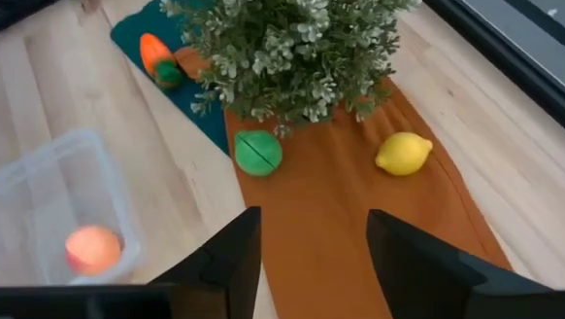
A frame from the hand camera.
Query: What distance separates the orange carrot @ (153, 53) from the spot at (89, 155)? Round it.
Result: Straight line: 6 inches.
Query: Depth to the spot at (0, 43), please. Round it.
Result: Looks like 20 inches.
Query: whether the bushy potted plant @ (287, 49) is farther from the viewer than the orange carrot @ (153, 53)
Result: nope
Query: Straight-line distance, the spot at (315, 237) to the bushy potted plant @ (287, 49)? Round it.
Result: The distance is about 8 inches.
Query: How far off is the spot at (140, 42) from whoever took this picture? Round it.
Result: 17 inches.
Query: Is the spot at (315, 237) more remote from the camera than the spot at (89, 155)?
Result: nope
Query: Please identify which of the spot at (34, 124) and the spot at (550, 170) is nearest the camera.
Result: The spot at (550, 170).
Query: I want to know how far the spot at (316, 228) is from the camera. Round it.
Result: I'd estimate 13 inches.
